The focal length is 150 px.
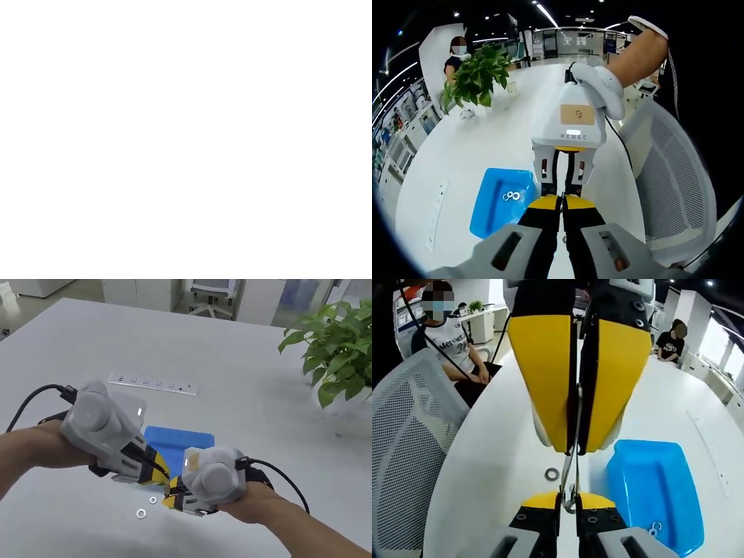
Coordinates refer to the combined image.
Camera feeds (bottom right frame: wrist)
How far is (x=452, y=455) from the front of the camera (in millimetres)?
191

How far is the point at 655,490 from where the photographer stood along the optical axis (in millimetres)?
174

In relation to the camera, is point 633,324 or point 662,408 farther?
point 662,408

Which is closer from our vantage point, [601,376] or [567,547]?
[601,376]

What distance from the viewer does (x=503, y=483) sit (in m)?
0.175

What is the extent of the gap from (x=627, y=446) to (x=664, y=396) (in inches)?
12.72

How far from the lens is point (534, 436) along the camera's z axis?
23.6cm

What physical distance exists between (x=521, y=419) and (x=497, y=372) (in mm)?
193

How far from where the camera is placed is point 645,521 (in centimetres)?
14.1

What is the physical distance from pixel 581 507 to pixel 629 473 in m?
0.151

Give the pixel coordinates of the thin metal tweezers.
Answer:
(571, 453)

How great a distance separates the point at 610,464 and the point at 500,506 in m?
0.155

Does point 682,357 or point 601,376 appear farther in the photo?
point 682,357

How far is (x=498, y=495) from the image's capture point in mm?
163

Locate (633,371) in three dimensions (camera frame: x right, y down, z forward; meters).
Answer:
(0.025, -0.016, 0.044)

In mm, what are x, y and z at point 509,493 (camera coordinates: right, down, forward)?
(-64, 95, 166)

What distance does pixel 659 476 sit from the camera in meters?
0.190

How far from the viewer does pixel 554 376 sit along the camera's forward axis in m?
0.045
